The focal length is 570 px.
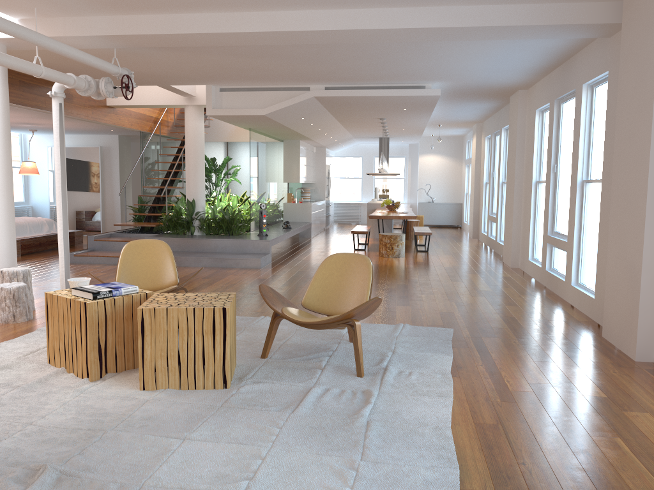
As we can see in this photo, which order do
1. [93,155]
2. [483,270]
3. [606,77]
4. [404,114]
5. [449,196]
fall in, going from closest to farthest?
[606,77]
[483,270]
[404,114]
[93,155]
[449,196]

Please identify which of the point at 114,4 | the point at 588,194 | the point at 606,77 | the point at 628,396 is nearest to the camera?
the point at 628,396

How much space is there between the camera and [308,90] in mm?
8310

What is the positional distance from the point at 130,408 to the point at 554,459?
224 cm

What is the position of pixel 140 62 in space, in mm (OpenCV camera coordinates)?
(-2245, -2199, 6806)

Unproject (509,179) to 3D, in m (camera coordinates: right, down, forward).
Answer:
(2.92, -1.05, 9.05)

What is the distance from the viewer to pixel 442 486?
94.4 inches

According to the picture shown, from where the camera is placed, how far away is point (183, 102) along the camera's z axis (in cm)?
957

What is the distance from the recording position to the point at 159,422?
9.88 feet

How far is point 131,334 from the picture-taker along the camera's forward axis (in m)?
3.82

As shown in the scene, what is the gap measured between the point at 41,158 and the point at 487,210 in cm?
1047

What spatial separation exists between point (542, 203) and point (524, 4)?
11.7 ft

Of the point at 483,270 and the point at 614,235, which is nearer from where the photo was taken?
the point at 614,235

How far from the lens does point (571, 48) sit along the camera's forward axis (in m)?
5.90

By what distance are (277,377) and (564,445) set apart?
1766mm

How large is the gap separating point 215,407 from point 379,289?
393 centimetres

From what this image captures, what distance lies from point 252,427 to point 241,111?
20.3 ft

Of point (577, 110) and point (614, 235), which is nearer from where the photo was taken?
point (614, 235)

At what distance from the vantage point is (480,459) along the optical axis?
265 cm

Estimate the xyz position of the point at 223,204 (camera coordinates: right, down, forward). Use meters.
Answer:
(-1.94, -0.76, 10.66)

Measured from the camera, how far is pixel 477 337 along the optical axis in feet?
15.6

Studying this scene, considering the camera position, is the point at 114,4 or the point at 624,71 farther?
the point at 114,4

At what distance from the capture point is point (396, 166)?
18049 mm
